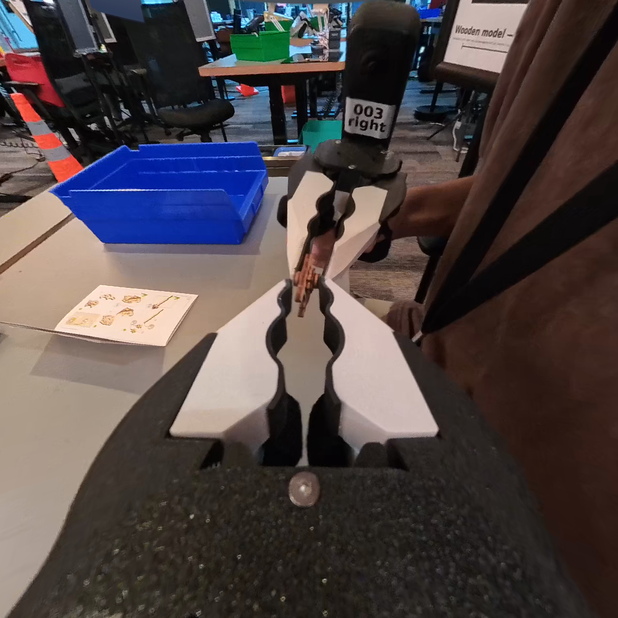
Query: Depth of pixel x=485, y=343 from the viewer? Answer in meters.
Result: 0.205m
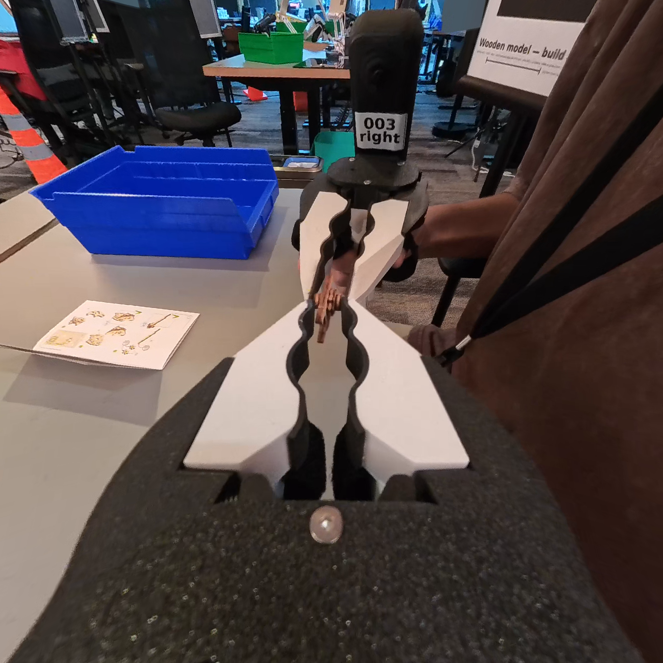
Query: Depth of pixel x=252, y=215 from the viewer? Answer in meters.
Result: 0.443m
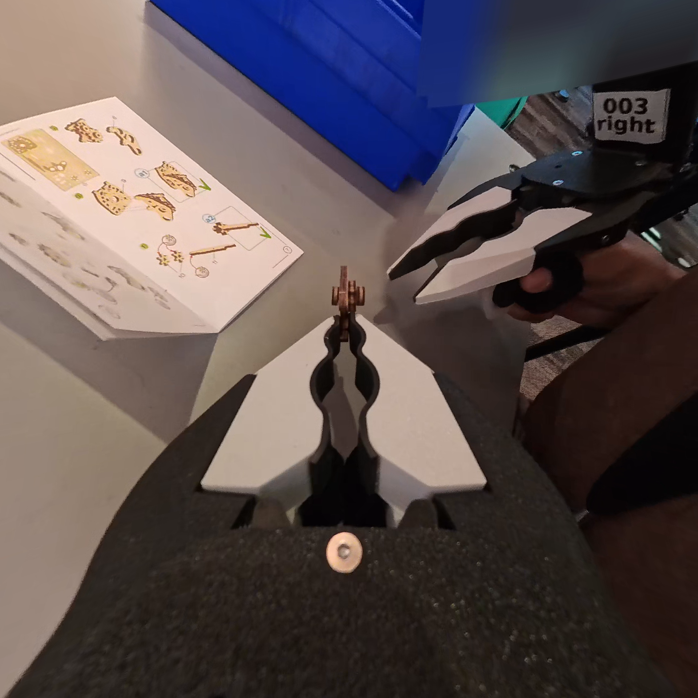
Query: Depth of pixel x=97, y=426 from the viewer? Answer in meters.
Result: 0.139m
